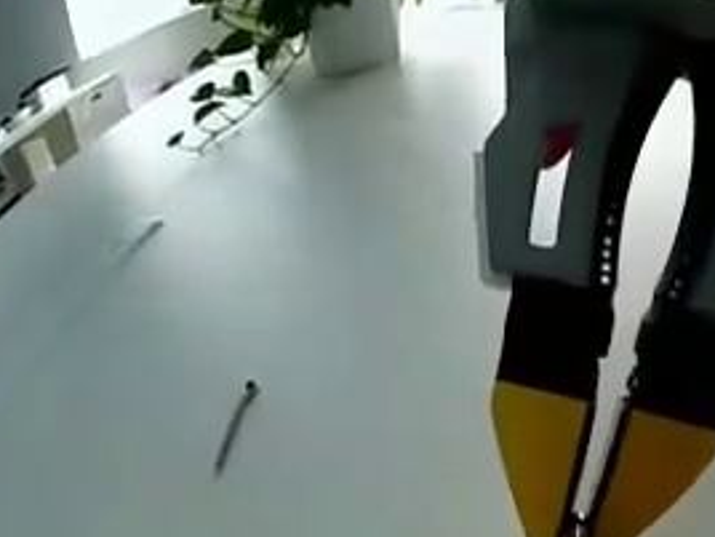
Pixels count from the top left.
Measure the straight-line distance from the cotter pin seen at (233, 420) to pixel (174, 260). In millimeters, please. about 206 mm
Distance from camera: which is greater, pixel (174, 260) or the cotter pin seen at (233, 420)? pixel (174, 260)
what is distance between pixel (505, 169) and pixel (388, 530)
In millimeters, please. about 138 mm
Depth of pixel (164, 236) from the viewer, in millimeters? about 481 mm
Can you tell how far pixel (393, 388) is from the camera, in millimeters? about 246 mm
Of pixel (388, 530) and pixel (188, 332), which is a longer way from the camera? pixel (188, 332)
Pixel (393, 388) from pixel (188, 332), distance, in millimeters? about 155 mm
